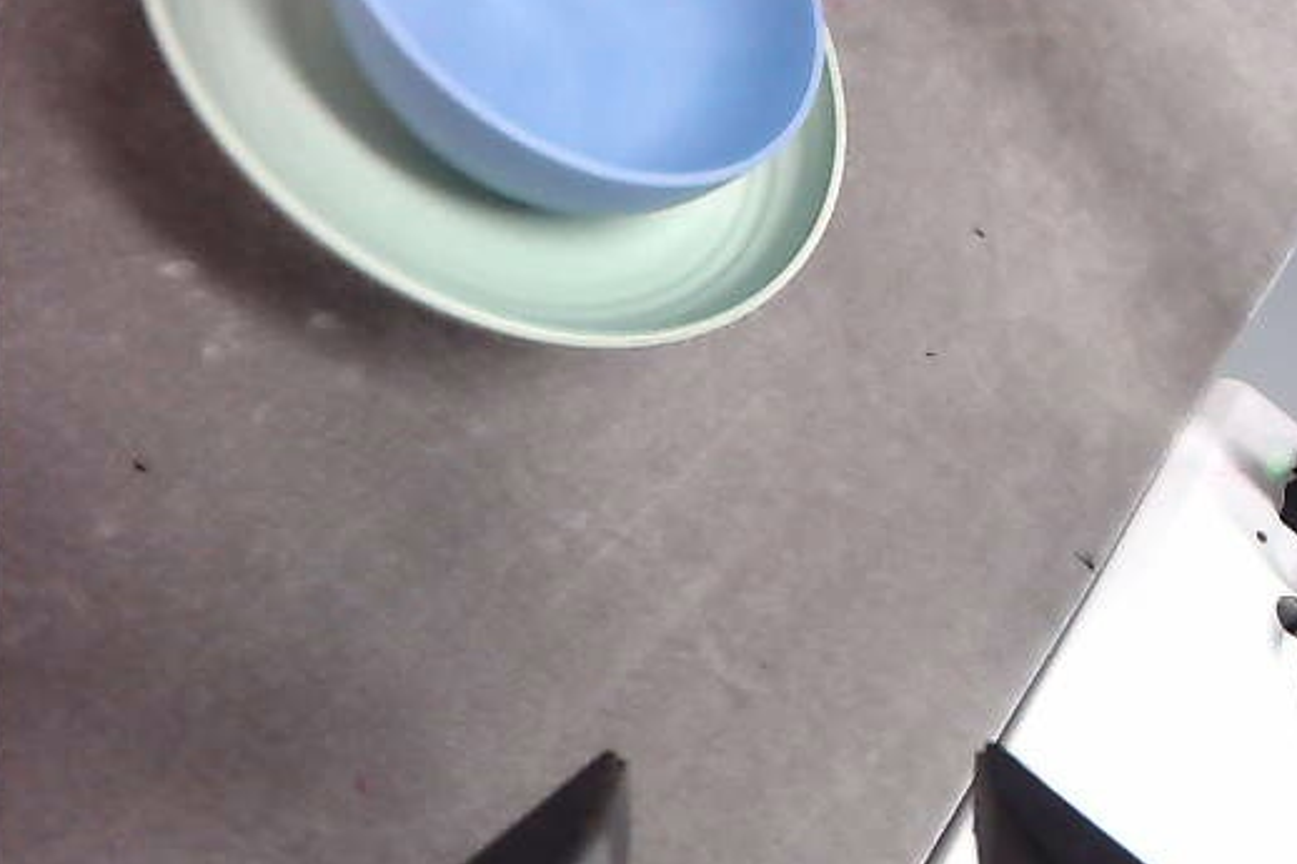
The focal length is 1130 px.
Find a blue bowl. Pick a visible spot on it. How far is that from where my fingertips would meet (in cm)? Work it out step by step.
Where the fingertips would meet: at (813, 783), depth ≈ 12.3 cm
Blue bowl: at (599, 58), depth ≈ 41.2 cm
Ahead = object depth − fingertip depth = 41.2 − 12.3 = 28.9 cm
Right of the fingertips ≈ -7.5 cm
Down from the fingertips ≈ -19.3 cm
Total distance = √(ahead² + right² + down²) = √(28.9² + (-7.5)² + (-19.3)²) = 35.6 cm
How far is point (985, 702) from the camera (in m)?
0.405
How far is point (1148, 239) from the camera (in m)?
0.567
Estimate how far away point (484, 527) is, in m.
0.355
